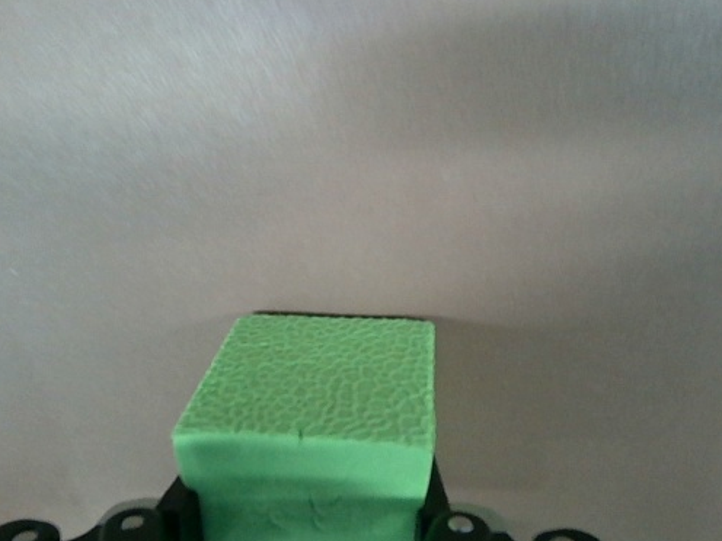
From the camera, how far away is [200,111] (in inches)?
6.32

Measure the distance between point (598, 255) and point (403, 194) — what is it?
58 mm

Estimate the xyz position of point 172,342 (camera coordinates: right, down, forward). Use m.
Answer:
(-0.063, 0.024, 0.187)

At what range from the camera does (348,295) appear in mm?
175

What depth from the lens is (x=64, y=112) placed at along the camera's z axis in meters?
0.165

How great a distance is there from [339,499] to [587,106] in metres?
0.116

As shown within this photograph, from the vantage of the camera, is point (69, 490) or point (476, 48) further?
point (69, 490)

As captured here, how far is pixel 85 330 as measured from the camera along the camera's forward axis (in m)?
0.189

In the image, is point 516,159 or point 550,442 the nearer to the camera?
point 516,159

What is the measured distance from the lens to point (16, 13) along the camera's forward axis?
157 mm

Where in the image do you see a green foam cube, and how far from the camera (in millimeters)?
(307, 425), 122 millimeters

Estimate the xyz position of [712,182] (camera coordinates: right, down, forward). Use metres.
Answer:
(0.094, -0.024, 0.152)

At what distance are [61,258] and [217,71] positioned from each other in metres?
0.081

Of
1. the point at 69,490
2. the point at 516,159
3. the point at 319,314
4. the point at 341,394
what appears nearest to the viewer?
the point at 341,394

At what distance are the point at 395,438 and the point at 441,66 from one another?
0.096 m

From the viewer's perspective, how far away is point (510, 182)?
158 millimetres

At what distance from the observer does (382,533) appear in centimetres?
12.5

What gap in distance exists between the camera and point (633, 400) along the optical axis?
0.176 meters
